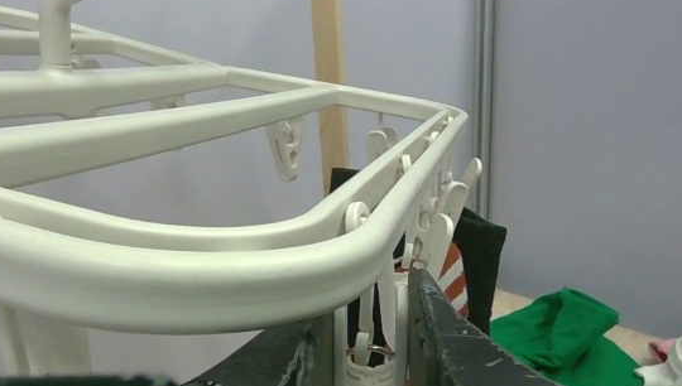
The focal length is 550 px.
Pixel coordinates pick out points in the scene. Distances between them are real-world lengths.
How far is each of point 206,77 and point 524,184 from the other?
770mm

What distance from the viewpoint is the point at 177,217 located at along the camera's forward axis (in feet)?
2.104

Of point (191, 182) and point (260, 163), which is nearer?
point (191, 182)

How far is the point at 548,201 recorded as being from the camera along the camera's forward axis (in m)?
0.968

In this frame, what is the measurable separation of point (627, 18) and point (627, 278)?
42.3cm

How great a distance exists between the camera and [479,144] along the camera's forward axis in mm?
1015

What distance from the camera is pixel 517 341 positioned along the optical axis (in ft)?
2.645

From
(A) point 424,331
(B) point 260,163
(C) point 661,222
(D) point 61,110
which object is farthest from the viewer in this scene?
(C) point 661,222

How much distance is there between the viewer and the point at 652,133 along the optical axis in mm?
814

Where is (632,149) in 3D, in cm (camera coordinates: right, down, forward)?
(46.3, -6.9, 84.3)

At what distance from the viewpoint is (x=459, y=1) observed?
0.926 metres

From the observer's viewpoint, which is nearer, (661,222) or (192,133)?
(192,133)

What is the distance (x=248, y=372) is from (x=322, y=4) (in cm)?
42.7

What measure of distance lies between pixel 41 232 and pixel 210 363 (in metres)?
0.660

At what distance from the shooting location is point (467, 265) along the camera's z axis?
32.5 cm

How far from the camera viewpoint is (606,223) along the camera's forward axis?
2.952ft

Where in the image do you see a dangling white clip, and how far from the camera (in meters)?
(373, 371), 0.128 meters

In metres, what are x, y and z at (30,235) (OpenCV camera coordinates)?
(-0.045, 0.006, 0.082)
